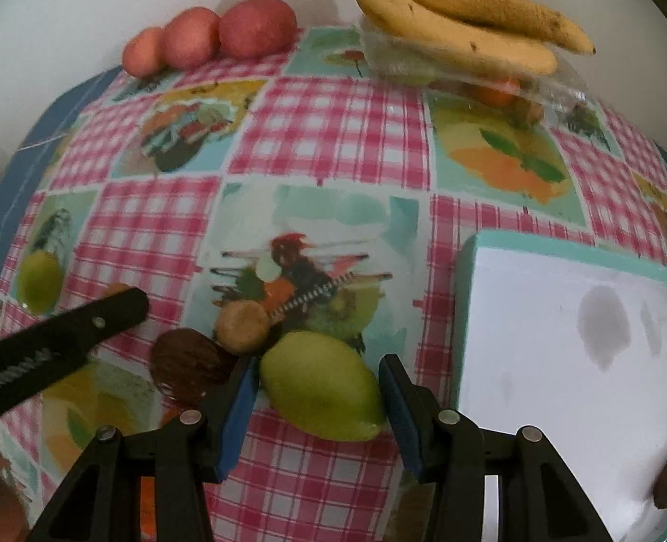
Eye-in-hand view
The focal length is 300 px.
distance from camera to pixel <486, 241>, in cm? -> Depth: 11.3 centimetres.
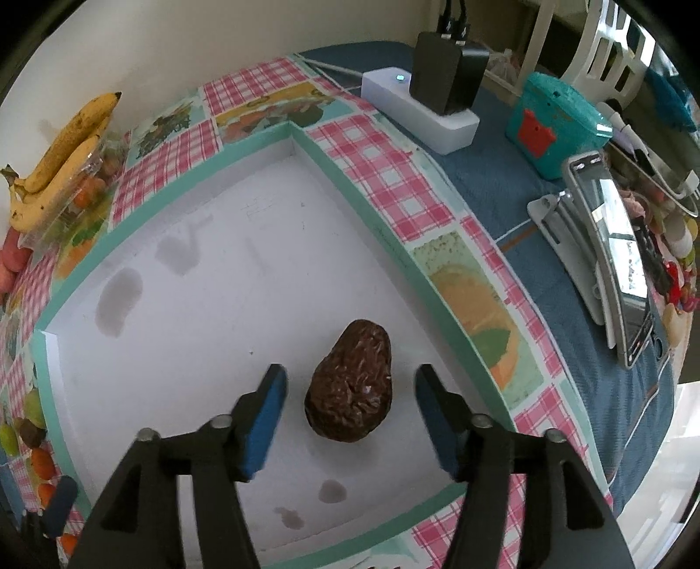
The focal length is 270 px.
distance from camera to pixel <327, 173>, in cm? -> Depth: 14.1 centimetres.
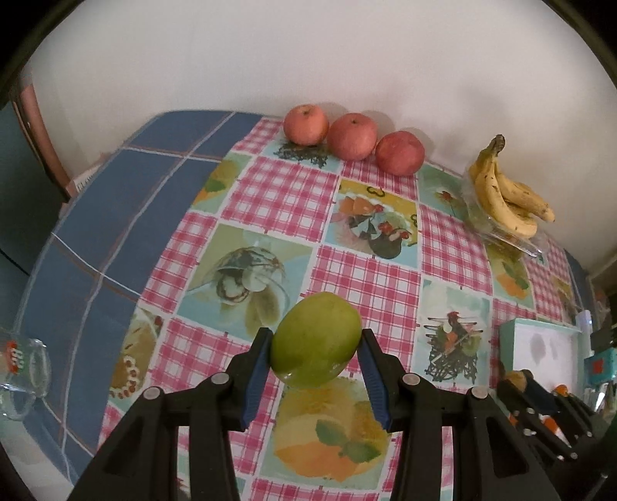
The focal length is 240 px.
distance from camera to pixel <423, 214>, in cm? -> Depth: 29.1 centimetres.
